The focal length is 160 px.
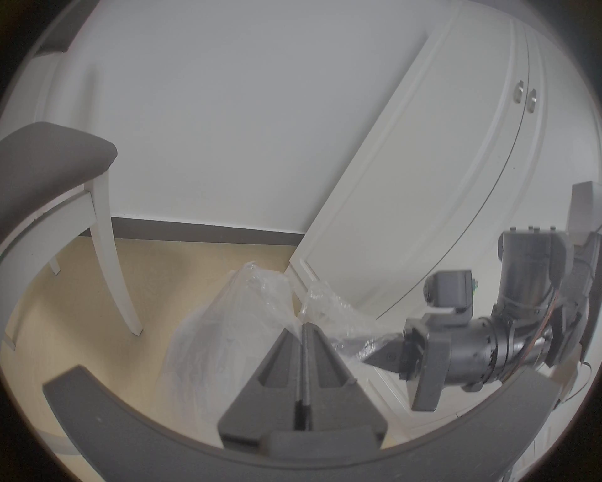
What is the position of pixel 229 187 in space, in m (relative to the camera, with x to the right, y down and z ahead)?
(-0.267, -0.203, 0.559)

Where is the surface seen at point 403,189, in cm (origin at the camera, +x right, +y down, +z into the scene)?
(27.9, -14.3, 38.0)

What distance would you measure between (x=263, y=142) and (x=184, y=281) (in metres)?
0.552

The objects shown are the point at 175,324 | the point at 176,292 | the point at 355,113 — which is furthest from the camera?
the point at 355,113

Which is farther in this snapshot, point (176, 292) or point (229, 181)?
point (229, 181)

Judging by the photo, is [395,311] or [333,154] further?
[333,154]

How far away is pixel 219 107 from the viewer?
0.359 metres

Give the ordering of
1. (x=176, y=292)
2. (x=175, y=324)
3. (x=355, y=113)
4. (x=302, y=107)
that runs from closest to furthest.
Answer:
(x=175, y=324) → (x=176, y=292) → (x=302, y=107) → (x=355, y=113)

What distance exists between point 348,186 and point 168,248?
0.699 meters

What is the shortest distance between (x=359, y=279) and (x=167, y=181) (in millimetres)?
690

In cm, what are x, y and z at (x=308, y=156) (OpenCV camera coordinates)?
(3.0, -36.6, 63.9)

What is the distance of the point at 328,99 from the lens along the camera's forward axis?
19.44 inches

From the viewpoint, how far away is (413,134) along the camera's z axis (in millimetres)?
347

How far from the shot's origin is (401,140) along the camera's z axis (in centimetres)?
37.5

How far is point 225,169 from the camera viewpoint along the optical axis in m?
0.506

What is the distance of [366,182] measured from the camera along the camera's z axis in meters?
0.462

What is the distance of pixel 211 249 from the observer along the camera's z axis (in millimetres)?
640

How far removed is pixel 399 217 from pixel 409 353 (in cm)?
38.4

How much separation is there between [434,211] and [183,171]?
0.733 m

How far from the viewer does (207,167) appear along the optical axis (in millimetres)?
465

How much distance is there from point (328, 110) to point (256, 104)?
0.965ft

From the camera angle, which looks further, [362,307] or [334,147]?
[334,147]

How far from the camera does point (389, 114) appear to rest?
0.392m
